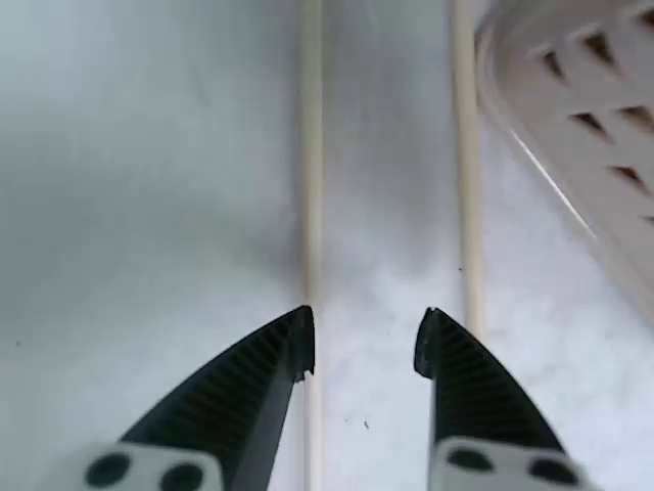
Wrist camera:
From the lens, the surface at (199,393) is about 4 inches away.
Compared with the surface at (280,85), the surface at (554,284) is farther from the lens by 1 inch.
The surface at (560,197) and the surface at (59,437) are 7 inches apart.
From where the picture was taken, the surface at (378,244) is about 6 inches away.
